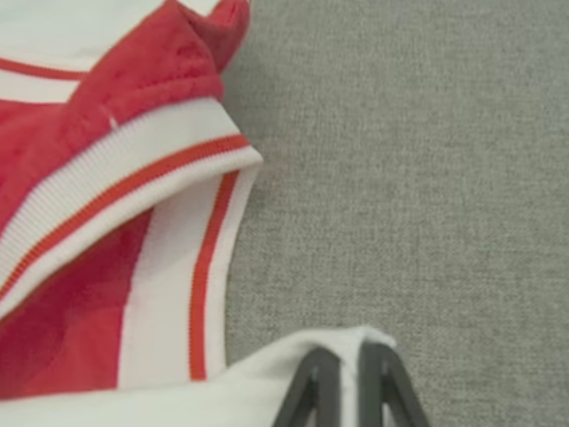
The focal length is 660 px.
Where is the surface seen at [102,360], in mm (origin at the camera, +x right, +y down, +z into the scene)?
(-39, 32, 141)

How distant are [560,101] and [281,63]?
8.8 centimetres

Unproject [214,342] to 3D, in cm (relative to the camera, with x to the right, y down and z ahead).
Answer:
(-1.5, 2.8, 14.3)

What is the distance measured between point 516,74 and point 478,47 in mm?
19

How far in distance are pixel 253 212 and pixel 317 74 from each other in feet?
0.21

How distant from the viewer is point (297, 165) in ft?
0.61

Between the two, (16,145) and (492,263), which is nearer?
(492,263)

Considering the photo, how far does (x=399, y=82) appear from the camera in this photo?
212mm

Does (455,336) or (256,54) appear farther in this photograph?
(256,54)

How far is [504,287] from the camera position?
15.1 cm

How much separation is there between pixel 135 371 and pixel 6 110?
0.309 feet

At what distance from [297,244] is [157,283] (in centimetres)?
3.5

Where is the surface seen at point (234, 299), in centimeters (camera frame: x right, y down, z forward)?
(-1.1, 2.0, 15.2)

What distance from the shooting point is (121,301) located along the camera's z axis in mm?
152

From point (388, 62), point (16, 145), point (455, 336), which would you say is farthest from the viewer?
point (388, 62)

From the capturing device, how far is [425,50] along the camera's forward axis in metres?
0.23

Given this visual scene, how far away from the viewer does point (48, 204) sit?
0.15 metres

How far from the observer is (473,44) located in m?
0.23

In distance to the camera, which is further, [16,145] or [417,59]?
[417,59]

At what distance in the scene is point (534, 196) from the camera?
0.566ft

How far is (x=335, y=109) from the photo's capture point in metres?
0.20

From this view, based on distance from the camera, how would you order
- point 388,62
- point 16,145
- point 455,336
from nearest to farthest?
point 455,336 < point 16,145 < point 388,62
